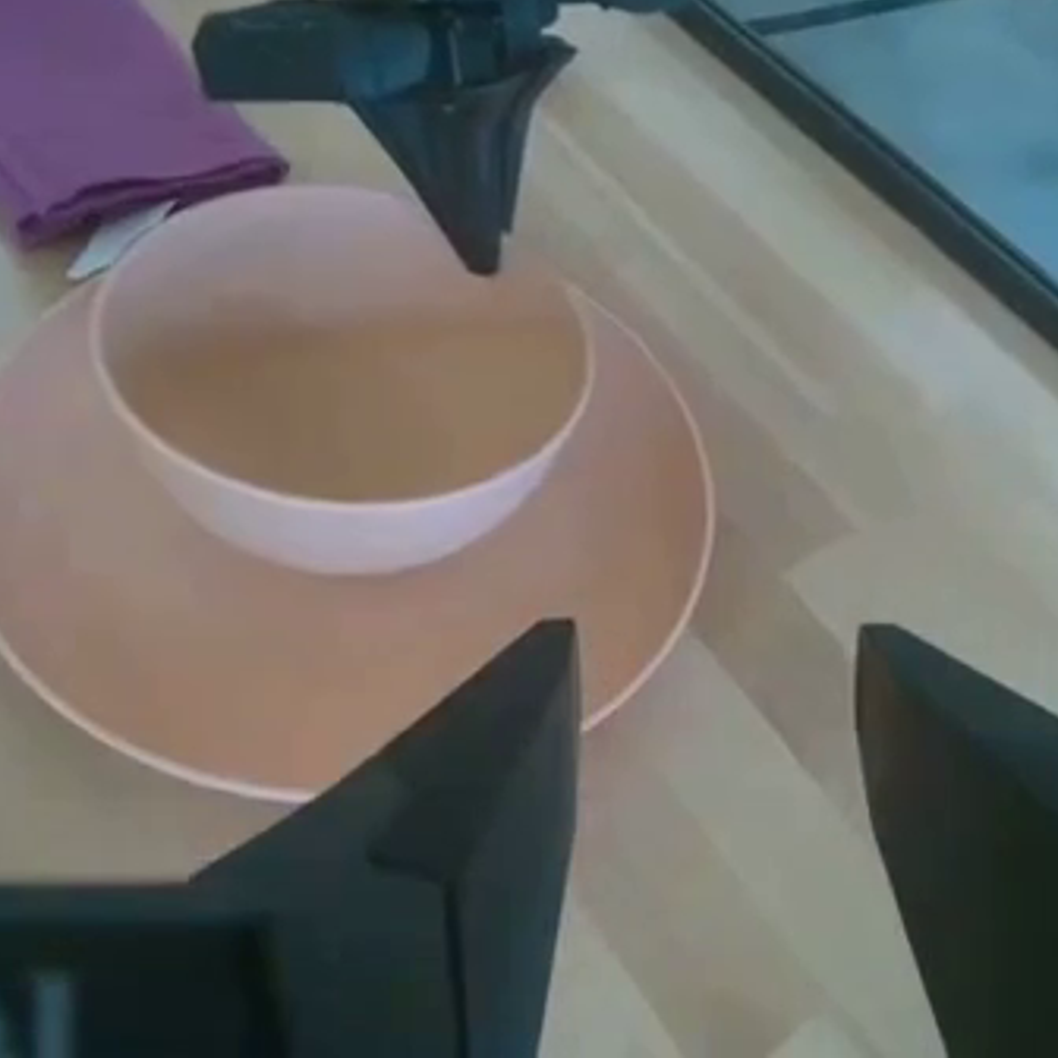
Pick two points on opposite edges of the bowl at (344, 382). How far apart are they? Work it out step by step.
True size ≈ 15.5 cm
Edge pixels: (113, 268), (539, 481)
Size in pixels = sqrt((539 - 113)^2 + (481 - 268)^2) = 476 px
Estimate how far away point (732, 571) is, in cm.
41.8
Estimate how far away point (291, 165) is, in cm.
50.9
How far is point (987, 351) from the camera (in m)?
0.545
